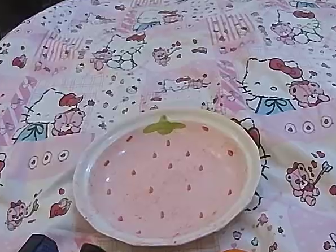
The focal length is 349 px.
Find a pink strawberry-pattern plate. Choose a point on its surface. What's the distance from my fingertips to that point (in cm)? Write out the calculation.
Where the fingertips would meet: at (205, 234), depth ≈ 12.9 cm
Pink strawberry-pattern plate: at (251, 159), depth ≈ 36.6 cm
Forward = object depth - fingertip depth = 36.6 - 12.9 = 23.7 cm
Right of the fingertips ≈ 5.1 cm
Down from the fingertips ≈ -1.4 cm
Straight-line distance = √(forward² + right² + down²) = √(23.7² + 5.1² + (-1.4)²) = 24.3 cm
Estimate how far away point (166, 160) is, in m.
0.407
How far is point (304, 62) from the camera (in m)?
0.502
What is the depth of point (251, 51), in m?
0.546
